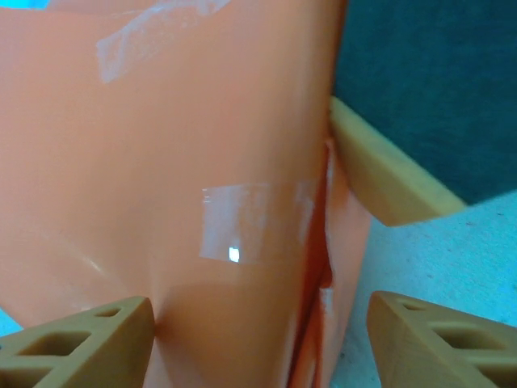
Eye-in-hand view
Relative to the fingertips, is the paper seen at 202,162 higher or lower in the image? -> higher
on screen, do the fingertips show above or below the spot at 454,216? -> below
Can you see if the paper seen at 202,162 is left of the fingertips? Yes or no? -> yes
